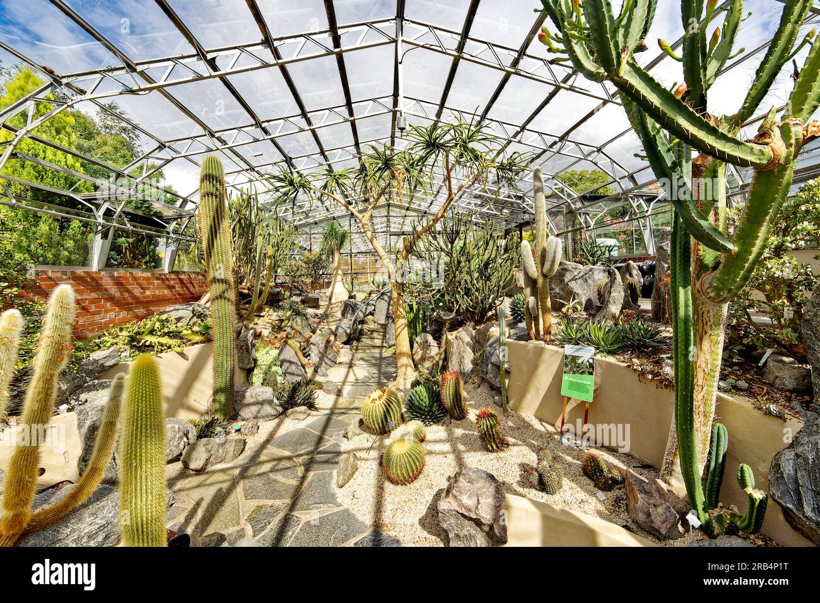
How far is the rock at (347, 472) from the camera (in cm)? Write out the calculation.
Endpoints: (350, 452), (341, 488)
Physical size ≈ 39.2 cm
Size in pixels = √((350 - 341)² + (488 - 452)²) = 37 px
Focal length ≈ 290 px
Distance = focal length × physical size / size in pixels = 290 × 39.2 / 37 = 307.2 cm
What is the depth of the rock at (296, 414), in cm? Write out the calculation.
Endpoints: (286, 416), (311, 410)
Physical size ≈ 40.0 cm
Size in pixels = √((311 - 286)² + (416 - 410)²) = 26 px
Distance = focal length × physical size / size in pixels = 290 × 40.0 / 26 = 446.2 cm
